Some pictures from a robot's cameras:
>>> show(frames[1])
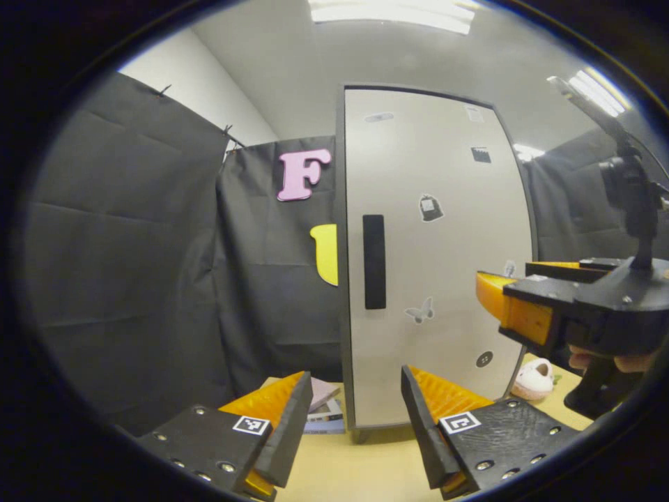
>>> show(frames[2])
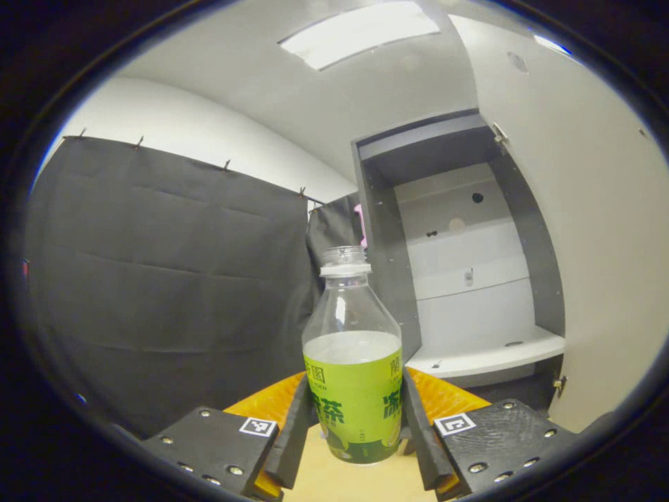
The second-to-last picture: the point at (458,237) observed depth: 0.328 m
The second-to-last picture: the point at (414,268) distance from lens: 0.332 m
